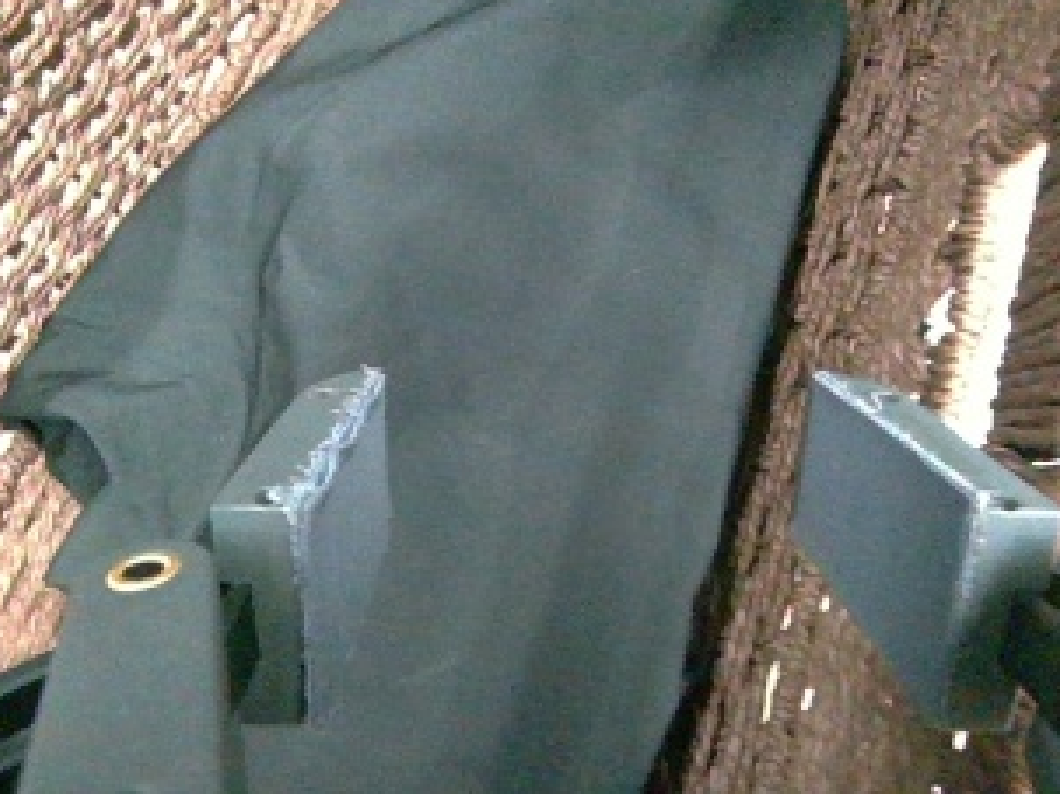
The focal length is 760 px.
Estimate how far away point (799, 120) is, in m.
0.233
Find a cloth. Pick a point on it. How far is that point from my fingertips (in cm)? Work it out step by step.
Where the fingertips would meet: at (593, 425), depth ≈ 11.4 cm
Cloth: at (484, 208), depth ≈ 19.7 cm
Forward = object depth - fingertip depth = 19.7 - 11.4 = 8.3 cm
Right of the fingertips ≈ -2.1 cm
Down from the fingertips ≈ -5.1 cm
Total distance = √(forward² + right² + down²) = √(8.3² + (-2.1)² + (-5.1)²) = 10.0 cm
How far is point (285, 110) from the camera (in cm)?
22.1
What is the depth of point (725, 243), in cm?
21.1
